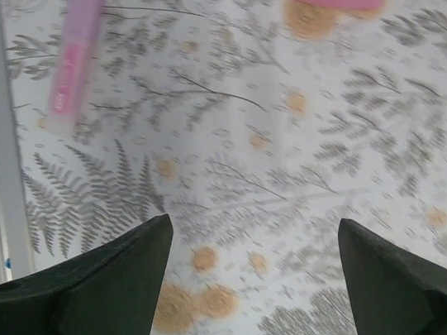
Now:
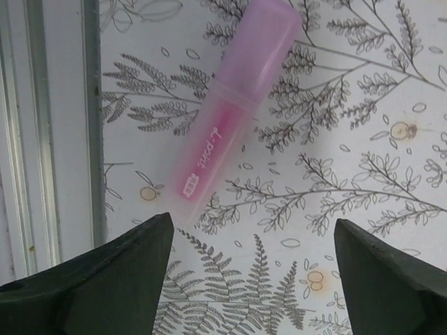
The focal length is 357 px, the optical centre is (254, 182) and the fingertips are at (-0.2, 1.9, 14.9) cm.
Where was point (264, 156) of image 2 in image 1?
[109, 82]
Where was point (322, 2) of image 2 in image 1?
out of view
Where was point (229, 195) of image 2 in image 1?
[93, 113]
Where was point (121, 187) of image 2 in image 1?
[26, 121]
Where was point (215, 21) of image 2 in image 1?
[64, 5]
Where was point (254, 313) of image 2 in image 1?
[128, 205]
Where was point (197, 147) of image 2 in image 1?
[58, 75]
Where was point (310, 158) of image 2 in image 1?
[136, 77]
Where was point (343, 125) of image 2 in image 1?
[151, 51]
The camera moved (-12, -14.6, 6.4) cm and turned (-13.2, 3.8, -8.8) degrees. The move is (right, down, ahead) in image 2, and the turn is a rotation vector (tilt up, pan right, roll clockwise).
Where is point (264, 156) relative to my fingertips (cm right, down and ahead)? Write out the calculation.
Same point in image 1: (109, 82)
Lens distortion: small
Corrected for the turn = (109, 82) rotated by (13.2, -3.8, 8.8) degrees = (89, -46)
Shift in y = -46 - 156 = -202 px
Pixels from centre = -46 - 182 = -228 px
Depth = (focal length * move down - pixels from centre * move ahead) / shift = (357 * (-14.6) - (-228) * 6.4) / (-202) = (-5212.2 - (-1459.2)) / (-202) = -3753 / (-202) = 18.6 cm
Right of the camera = (x - centre x) * depth / focal length = (264 - 254) * 18.6 / 357 = 0.5 cm
Down from the camera = (y - centre y) * depth / focal length = (156 - 182) * 18.6 / 357 = -1.4 cm
From the fingertips = (right, down, depth) - fingertips = (0.5, -1.4, 18.6) - (-0.2, 1.9, 14.9) = (0.7, -3.3, 3.7) cm
Between the fingers? no
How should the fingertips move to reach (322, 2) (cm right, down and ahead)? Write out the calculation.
Same point in image 1: out of view, so can't triangulate
Depth ~ 15.6 cm
Right of the camera = (x - centre x) * depth / focal length = (322 - 254) * 15.6 / 357 = 3.0 cm
Down from the camera = (y - centre y) * depth / focal length = (2 - 182) * 15.6 / 357 = -7.9 cm
From the fingertips = (right, down, depth) - fingertips = (3.0, -7.9, 15.6) - (-0.2, 1.9, 14.9) = (3.2, -9.8, 0.7) cm
Between the fingers? no
